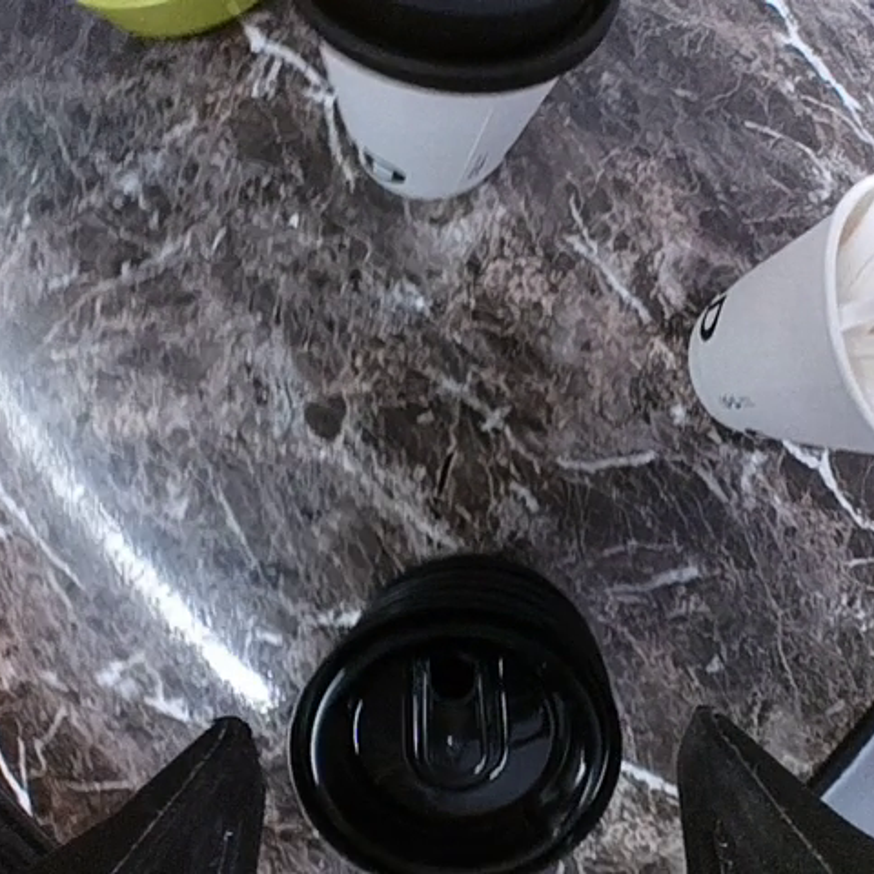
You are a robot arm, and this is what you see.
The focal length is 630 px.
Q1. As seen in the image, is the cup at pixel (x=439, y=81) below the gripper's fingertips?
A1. No

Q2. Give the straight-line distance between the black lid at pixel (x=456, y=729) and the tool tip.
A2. ~0.079m

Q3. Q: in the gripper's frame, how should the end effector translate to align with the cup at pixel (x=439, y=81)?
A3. Left 0.008m and up 0.106m

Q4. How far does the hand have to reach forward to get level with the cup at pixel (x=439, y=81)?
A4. ~0.090m

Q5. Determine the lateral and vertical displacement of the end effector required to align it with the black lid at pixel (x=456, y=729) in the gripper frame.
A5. Left 0.004m and down 0.060m

